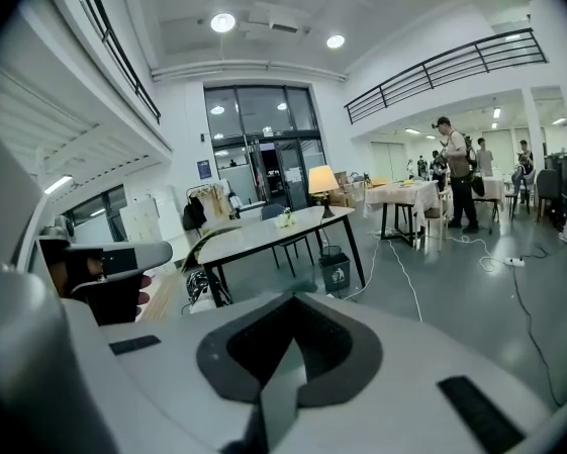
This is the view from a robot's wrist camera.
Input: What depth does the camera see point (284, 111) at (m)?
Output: 4.19 meters
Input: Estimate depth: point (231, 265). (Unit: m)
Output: 2.44 meters
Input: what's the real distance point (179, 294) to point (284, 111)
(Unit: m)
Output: 5.46 meters
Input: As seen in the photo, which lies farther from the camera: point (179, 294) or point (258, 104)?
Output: point (258, 104)
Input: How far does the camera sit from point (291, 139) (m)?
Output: 4.35 meters
